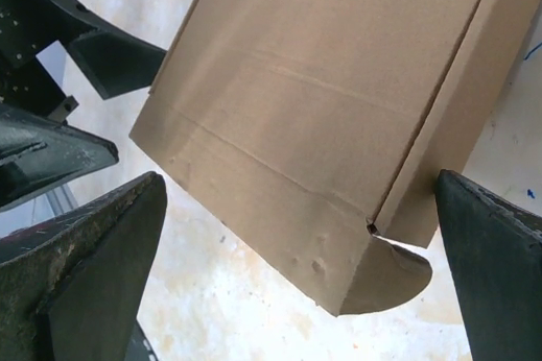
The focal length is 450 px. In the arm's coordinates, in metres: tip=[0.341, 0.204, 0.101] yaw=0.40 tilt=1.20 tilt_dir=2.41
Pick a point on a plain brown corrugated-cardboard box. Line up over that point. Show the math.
Plain brown corrugated-cardboard box: pixel (326, 90)
Going straight down, the gripper lands at: (330, 181)
Error right in the picture ≈ -0.008 m
Error up in the picture ≈ 0.035 m
Picture right, in the arm's axes = (cos(yaw), sin(yaw)) = (cos(0.40), sin(0.40)) = (0.921, 0.389)
Picture up, in the arm's axes = (-sin(yaw), cos(yaw)) = (-0.389, 0.921)
Move = error right × picture right + error up × picture up = -0.008 × (0.921, 0.389) + 0.035 × (-0.389, 0.921) = (-0.021, 0.029) m
Target = tip + move = (0.341, 0.204) + (-0.021, 0.029) = (0.320, 0.233) m
Distance to move = √((-0.021)² + 0.029²) = 0.036 m
Already lined up (within 0.02 m)? 0.036 ≥ 0.02, so no
